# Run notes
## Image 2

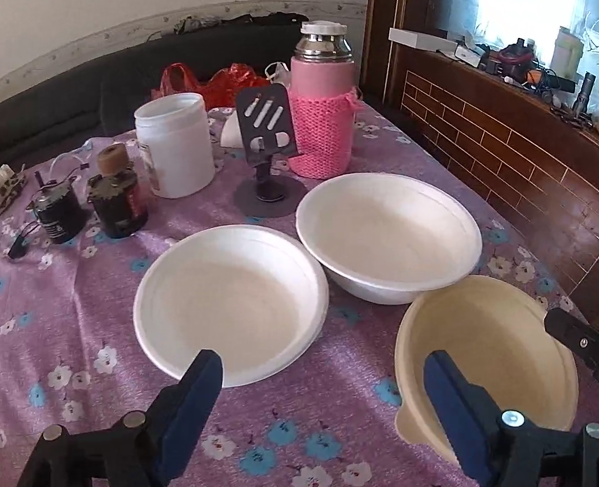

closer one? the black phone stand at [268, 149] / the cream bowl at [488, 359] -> The cream bowl.
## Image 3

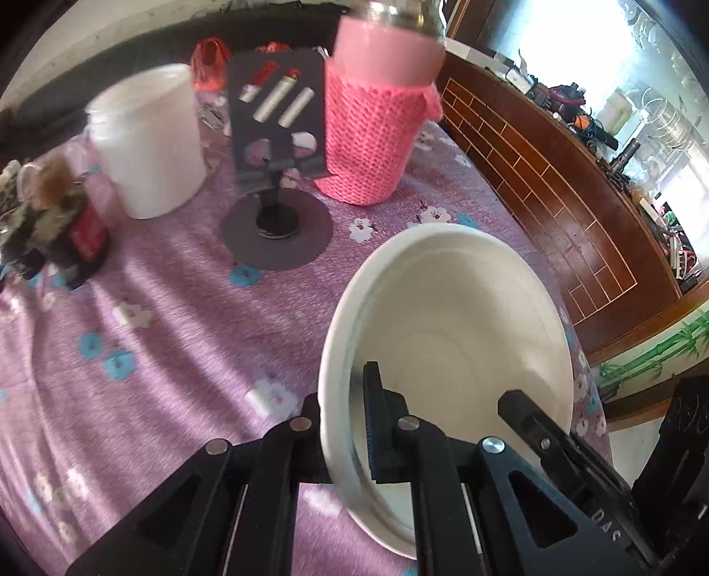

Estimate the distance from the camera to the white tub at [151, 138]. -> Around 116 mm.
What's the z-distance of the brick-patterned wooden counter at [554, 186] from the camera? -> Around 560 mm.
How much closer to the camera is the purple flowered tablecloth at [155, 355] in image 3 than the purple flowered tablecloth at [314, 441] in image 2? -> 47 mm.
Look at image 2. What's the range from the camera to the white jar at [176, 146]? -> Around 313 mm.
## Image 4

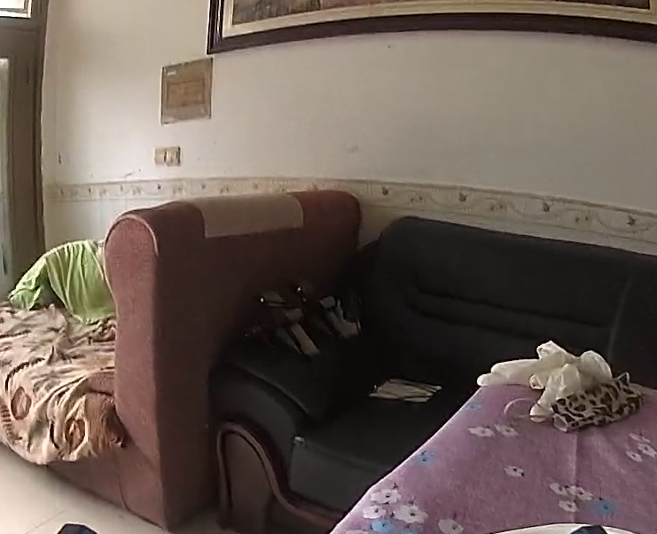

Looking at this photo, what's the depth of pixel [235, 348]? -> Around 1432 mm.
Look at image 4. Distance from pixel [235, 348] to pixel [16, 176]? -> Around 2219 mm.
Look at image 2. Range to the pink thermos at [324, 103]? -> Around 306 mm.
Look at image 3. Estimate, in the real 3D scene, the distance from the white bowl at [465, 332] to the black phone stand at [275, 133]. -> Around 163 mm.
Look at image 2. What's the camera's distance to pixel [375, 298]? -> Around 221 mm.
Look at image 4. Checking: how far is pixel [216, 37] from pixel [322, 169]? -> Around 825 mm.
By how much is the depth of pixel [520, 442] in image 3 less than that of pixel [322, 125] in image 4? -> 1988 mm.
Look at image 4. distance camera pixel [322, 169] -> Around 2134 mm.
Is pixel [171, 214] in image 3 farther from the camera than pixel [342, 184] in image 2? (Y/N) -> N.
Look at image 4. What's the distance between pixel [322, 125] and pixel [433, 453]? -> Around 1764 mm.
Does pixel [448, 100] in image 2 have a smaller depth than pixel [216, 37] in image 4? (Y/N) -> Y.
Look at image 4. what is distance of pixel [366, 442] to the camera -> Around 1261 mm.
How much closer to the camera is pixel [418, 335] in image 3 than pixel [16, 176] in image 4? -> 2641 mm.
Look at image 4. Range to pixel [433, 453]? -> Around 513 mm.
